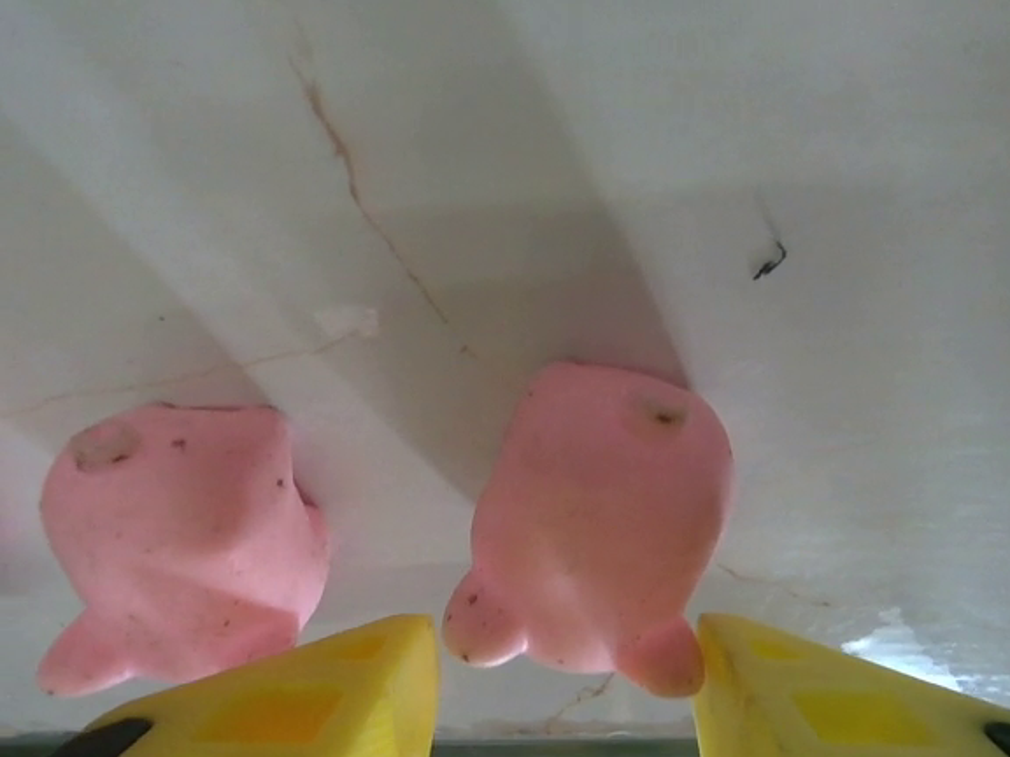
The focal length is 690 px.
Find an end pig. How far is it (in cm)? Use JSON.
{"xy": [597, 517], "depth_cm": 7.9}
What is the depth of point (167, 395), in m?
0.100
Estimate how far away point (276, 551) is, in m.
0.092
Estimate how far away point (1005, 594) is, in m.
0.111
